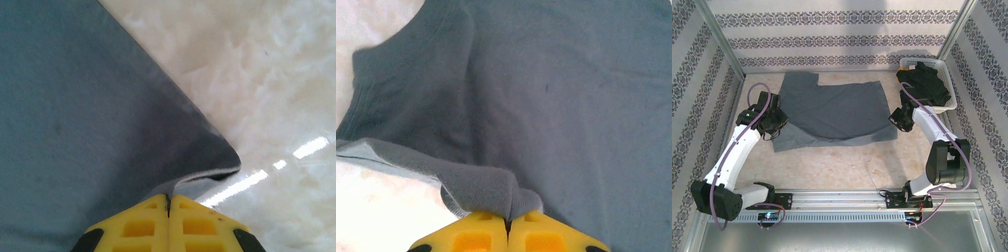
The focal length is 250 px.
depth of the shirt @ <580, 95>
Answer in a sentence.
The shirt @ <580, 95> has a depth from the camera of 0.33 metres.
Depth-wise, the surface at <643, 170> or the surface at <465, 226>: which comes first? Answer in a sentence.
Comparing the surface at <643, 170> with the surface at <465, 226>, the nearer to the camera is the surface at <465, 226>.
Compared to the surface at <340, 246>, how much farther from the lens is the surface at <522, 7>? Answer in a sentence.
With the surface at <340, 246> set to zero depth, the surface at <522, 7> sits at 0.05 metres.
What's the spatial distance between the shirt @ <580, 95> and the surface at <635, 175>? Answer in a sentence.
The actual distance between the shirt @ <580, 95> and the surface at <635, 175> is close to 0.17 metres.
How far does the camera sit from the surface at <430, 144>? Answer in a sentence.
Relative to the camera, the surface at <430, 144> sits at a depth of 0.26 metres.
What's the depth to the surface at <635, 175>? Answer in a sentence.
The range from the camera to the surface at <635, 175> is 0.39 metres.
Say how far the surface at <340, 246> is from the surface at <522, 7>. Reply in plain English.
Straight-line distance, the surface at <340, 246> to the surface at <522, 7>: 0.32 metres.
